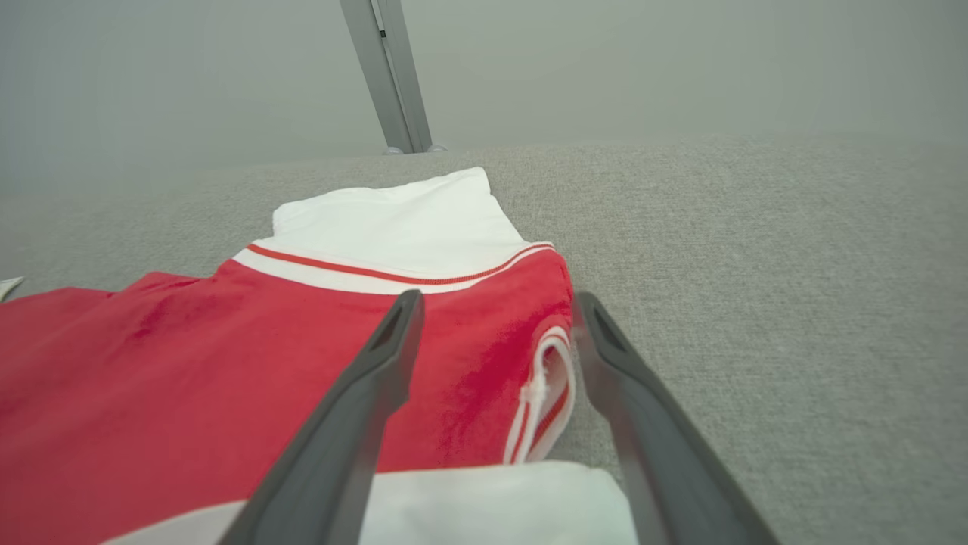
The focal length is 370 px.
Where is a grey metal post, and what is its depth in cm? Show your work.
Position in the image: (385, 76)
Edges: (365, 80), (415, 68)
Size in pixels = sqrt((415 - 365)^2 + (80 - 68)^2) = 51 px
Physical size: about 7.5 cm
Distance from the camera = focal length * physical size / size in pixels = 370 * 7.5 / 51 = 54.4 cm
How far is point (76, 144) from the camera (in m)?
0.630
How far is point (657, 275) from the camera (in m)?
0.169
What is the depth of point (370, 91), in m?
0.544
